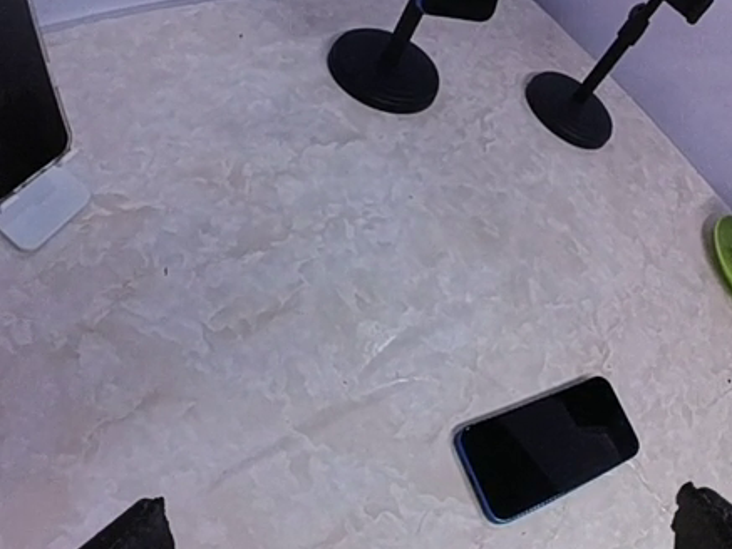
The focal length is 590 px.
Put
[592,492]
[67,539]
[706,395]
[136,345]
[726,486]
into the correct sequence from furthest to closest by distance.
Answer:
1. [706,395]
2. [726,486]
3. [592,492]
4. [136,345]
5. [67,539]

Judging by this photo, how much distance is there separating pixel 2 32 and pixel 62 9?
0.788 feet

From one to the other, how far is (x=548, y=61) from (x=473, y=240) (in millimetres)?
351

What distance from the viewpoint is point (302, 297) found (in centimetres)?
40.0

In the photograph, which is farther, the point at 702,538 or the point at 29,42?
the point at 29,42

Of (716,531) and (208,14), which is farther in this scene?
(208,14)

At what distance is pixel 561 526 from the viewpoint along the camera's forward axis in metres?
0.367

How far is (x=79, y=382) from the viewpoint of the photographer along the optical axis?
0.319 metres

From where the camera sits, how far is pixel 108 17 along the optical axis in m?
0.479

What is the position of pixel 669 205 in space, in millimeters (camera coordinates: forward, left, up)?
(615, -347, 78)

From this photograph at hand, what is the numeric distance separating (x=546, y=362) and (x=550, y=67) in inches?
16.49

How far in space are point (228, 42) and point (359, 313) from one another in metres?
0.289

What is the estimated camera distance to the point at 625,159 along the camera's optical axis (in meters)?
0.631

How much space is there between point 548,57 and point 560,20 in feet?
0.659

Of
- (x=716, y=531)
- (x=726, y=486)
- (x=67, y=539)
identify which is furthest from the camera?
(x=726, y=486)

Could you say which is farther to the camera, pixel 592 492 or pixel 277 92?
pixel 277 92

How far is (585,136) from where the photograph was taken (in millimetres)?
606

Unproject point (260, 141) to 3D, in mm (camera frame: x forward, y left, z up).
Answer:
(460, 85, 105)

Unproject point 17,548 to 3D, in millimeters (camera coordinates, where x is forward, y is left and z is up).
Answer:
(258, 189, -148)

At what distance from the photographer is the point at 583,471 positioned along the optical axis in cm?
38.9

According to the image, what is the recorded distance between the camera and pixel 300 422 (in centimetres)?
35.4

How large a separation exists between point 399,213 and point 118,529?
0.400m

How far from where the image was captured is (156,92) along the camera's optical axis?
0.450 meters
